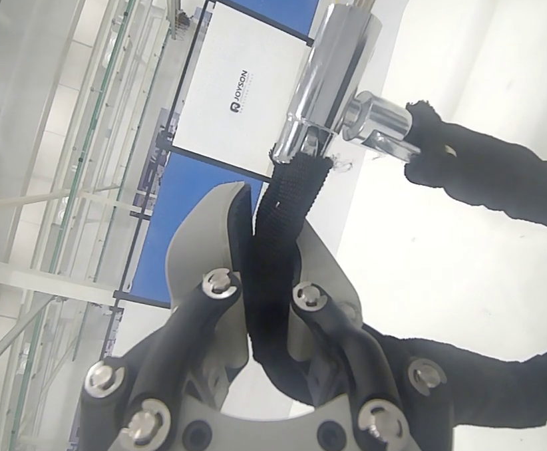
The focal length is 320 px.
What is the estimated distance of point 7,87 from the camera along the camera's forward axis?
3991mm

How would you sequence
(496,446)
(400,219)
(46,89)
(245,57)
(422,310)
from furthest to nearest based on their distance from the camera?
1. (46,89)
2. (245,57)
3. (400,219)
4. (422,310)
5. (496,446)

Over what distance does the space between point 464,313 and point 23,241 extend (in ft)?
20.489

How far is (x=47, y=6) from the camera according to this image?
4.212 metres

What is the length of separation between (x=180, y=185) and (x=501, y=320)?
285.8cm

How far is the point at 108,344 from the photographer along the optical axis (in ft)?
10.035

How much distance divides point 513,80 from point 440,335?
0.284m

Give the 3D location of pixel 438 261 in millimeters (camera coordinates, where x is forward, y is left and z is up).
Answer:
(371, -192, -41)

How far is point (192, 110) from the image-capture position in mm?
2829

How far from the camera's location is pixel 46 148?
5066mm

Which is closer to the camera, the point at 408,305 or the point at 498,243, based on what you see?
the point at 498,243

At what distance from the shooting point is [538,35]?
1.001ft

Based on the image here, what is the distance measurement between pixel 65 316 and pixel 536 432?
5.781 meters

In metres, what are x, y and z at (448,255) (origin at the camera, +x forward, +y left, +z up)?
(0.359, -0.198, -0.033)

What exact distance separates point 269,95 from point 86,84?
144.17 inches

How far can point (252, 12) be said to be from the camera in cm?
258.3

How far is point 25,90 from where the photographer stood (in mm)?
4281

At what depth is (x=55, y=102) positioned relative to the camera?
4.969 m

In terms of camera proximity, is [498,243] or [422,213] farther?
[422,213]

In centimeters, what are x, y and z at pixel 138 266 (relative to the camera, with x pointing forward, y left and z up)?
(291.3, 124.9, -37.7)

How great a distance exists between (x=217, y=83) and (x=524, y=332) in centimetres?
301.7

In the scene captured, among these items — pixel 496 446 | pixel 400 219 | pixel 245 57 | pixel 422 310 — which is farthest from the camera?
pixel 245 57

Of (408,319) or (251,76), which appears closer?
(408,319)
